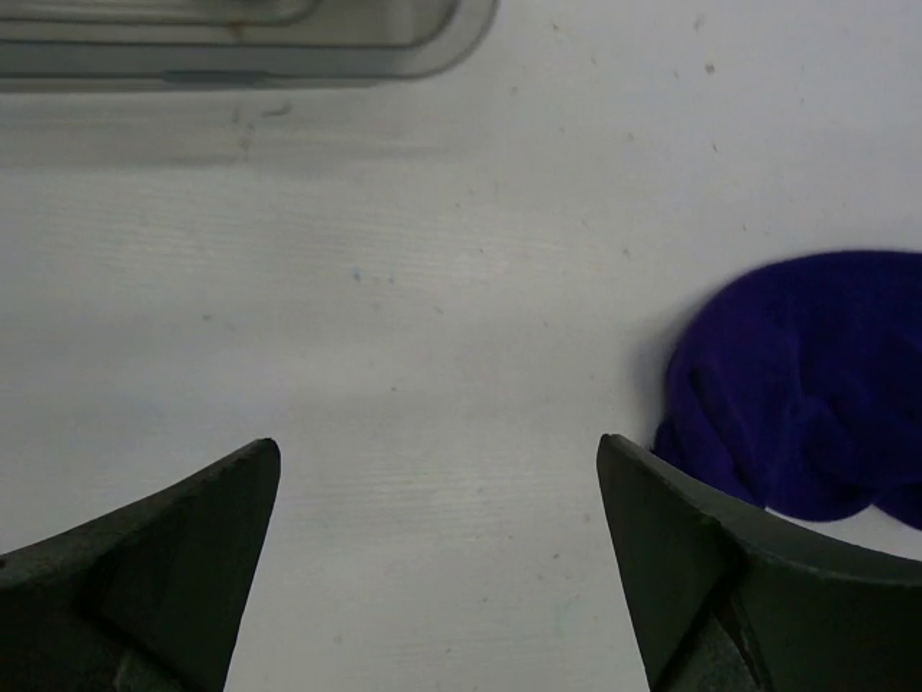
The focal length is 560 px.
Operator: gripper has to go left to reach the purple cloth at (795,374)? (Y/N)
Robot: N
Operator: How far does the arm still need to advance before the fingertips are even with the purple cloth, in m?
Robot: 0.136 meters
